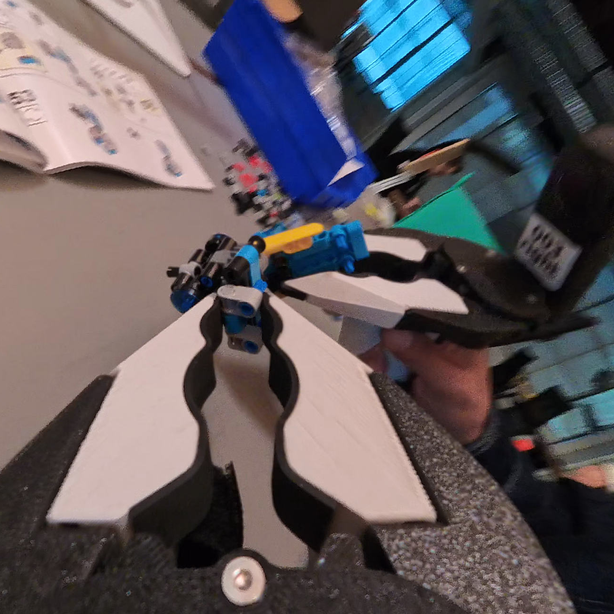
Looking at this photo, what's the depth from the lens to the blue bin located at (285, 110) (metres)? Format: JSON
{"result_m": 0.546}

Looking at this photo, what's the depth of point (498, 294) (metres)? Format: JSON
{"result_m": 0.241}

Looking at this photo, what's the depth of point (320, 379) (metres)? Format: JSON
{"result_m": 0.093}

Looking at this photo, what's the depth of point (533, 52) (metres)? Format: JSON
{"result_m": 5.518}

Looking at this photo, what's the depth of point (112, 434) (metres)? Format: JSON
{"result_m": 0.071}

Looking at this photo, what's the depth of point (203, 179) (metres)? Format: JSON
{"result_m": 0.352}

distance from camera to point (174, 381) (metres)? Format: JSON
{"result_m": 0.086}

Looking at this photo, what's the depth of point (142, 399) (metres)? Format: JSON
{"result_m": 0.080}

